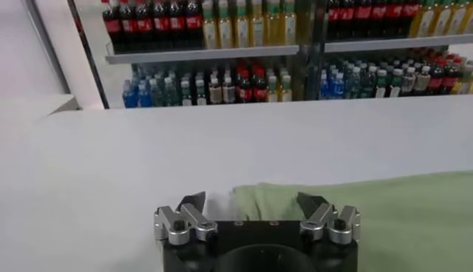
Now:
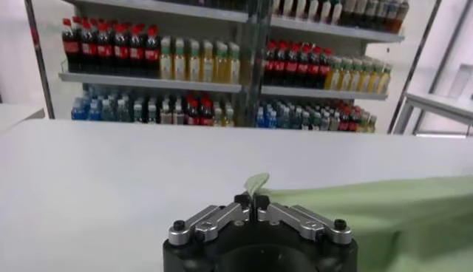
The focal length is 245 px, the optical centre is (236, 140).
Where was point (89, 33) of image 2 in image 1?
[127, 8]
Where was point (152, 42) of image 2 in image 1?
[193, 7]
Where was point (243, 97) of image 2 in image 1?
[301, 59]
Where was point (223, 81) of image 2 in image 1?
[277, 43]
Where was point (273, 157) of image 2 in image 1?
[372, 148]
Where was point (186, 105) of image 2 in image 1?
[236, 76]
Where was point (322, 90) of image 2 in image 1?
[405, 38]
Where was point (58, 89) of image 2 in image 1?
[109, 72]
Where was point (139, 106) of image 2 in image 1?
[186, 83]
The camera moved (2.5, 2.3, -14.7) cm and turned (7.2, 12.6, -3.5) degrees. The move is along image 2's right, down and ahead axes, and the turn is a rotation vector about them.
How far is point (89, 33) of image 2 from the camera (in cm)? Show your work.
In image 1: (127, 8)
Lens distortion: small
Corrected for the turn = (127, 8) rotated by (-7.2, -12.6, 3.5) degrees = (73, 23)
Disparity in x = 73 - 89 = -16 px
Pixels from centre = 73 - 236 = -163 px
Depth = (focal length × move right - pixels from centre × move ahead) / disparity = (245 × 2.5 - (-163) × (-14.7)) / (-16) = (612.5 - 2396.1) / (-16) = -1783.6 / (-16) = 111.5 cm
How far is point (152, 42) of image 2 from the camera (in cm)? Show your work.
In image 1: (193, 7)
Lens distortion: small
Corrected for the turn = (193, 7) rotated by (-7.2, -12.6, 3.5) degrees = (146, 34)
Disparity in y = 34 - 42 = -8 px, too small to triangulate
Estimated depth ≈ 120.0 cm
